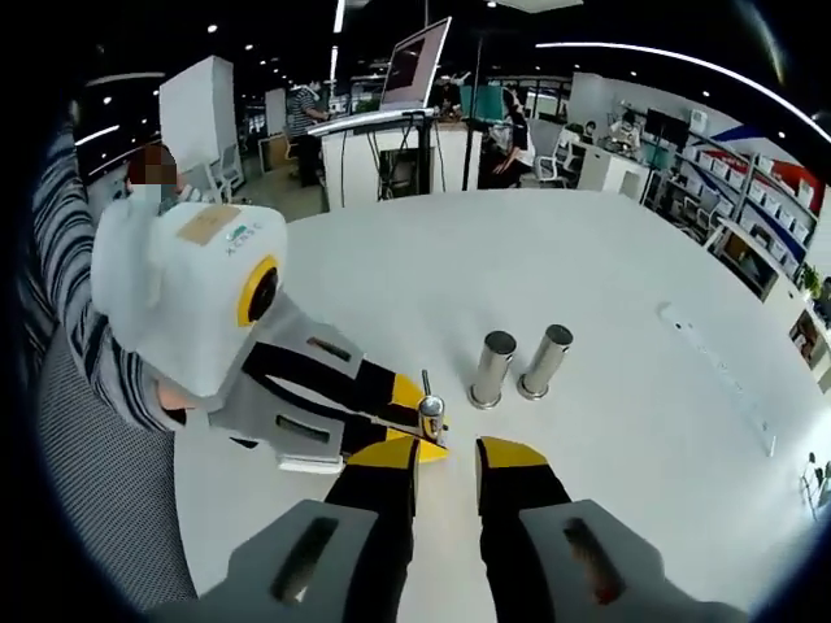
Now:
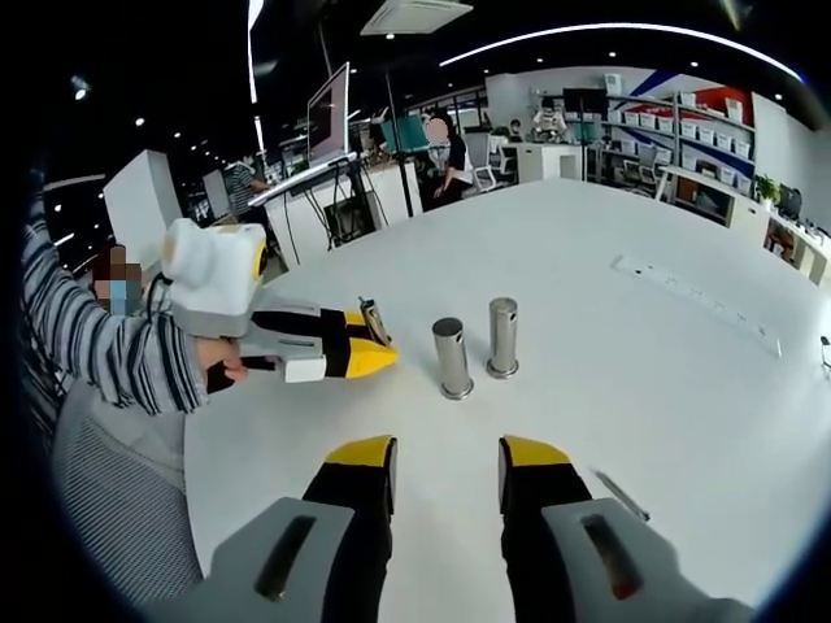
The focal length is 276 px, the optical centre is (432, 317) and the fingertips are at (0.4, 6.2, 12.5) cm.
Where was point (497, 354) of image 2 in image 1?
[534, 376]
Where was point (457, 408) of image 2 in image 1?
[480, 417]
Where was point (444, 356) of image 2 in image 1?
[487, 368]
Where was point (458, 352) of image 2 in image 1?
[502, 368]
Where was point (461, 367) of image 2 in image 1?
[497, 381]
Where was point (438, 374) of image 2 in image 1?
[469, 377]
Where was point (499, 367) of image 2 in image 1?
[530, 388]
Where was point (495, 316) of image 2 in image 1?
[547, 343]
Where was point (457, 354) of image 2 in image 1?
[500, 370]
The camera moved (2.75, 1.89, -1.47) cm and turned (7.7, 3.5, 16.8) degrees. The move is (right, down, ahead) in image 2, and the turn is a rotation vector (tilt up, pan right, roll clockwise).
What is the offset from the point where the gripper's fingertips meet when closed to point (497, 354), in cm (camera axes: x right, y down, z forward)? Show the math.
Same point in image 1: (534, 376)
Lens distortion: too large to triangulate
Depth ≈ 20.5 cm
Right of the camera ≈ 5.0 cm
Down from the camera ≈ 2.9 cm
From the fingertips = (right, down, depth) - fingertips = (5.0, 2.9, 20.5) - (0.4, 6.2, 12.5) = (4.6, -3.3, 8.0) cm
Between the fingers? no
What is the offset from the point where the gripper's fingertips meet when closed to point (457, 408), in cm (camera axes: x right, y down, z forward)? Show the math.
Same point in image 1: (480, 417)
Lens distortion: too large to triangulate
Depth ≈ 19.9 cm
Right of the camera ≈ 1.9 cm
Down from the camera ≈ 6.8 cm
From the fingertips = (right, down, depth) - fingertips = (1.9, 6.8, 19.9) - (0.4, 6.2, 12.5) = (1.5, 0.6, 7.4) cm
Between the fingers? no
